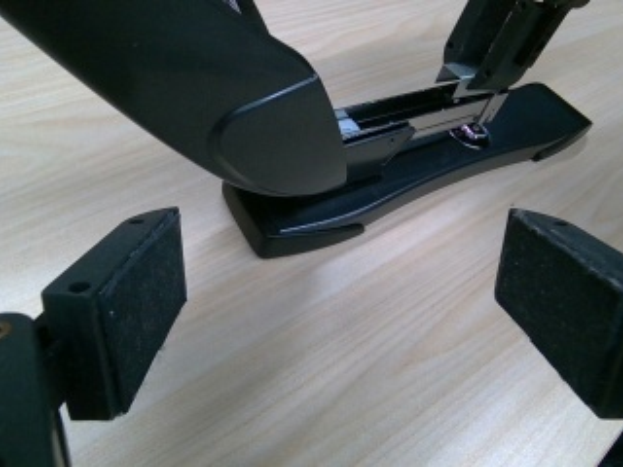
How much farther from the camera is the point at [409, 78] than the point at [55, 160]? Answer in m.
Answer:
The point at [409, 78] is 0.091 m farther back.
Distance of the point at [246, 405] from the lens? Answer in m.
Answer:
Somewhere near 0.142 m.
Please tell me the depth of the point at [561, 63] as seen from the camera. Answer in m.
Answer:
0.334 m from the camera.
